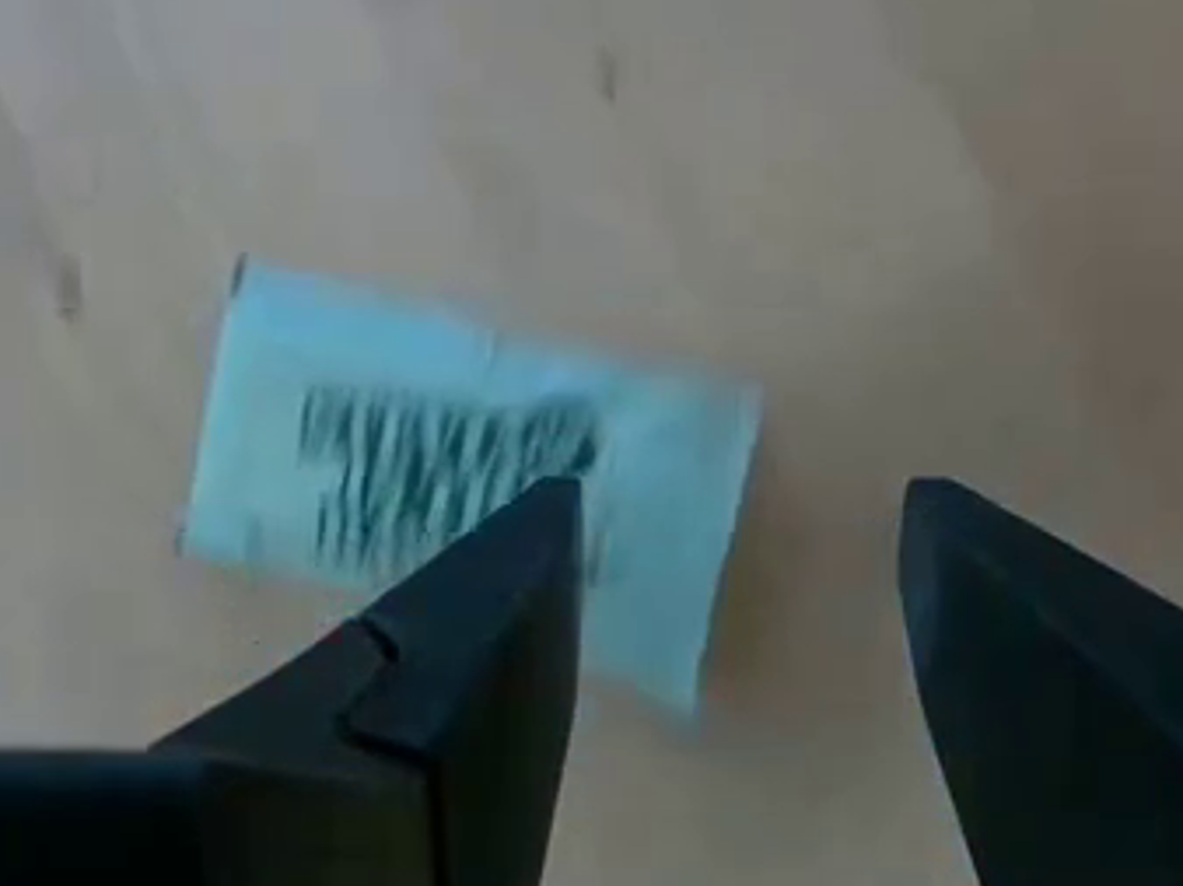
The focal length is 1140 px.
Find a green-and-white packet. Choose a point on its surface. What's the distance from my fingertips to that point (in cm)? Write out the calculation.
Where the fingertips would meet: pixel (710, 530), depth ~ 11.0 cm
Green-and-white packet: pixel (467, 464), depth ~ 12.5 cm
Forward = object depth - fingertip depth = 12.5 - 11.0 = 1.5 cm
Right of the fingertips ~ -2.5 cm
Down from the fingertips ~ -0.5 cm
Total distance = sqrt(forward**2 + right**2 + down**2) = sqrt(1.5**2 + (-2.5)**2 + (-0.5)**2) = 3.0 cm
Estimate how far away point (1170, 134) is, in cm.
11.0
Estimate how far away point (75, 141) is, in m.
0.136
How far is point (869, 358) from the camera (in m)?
0.116
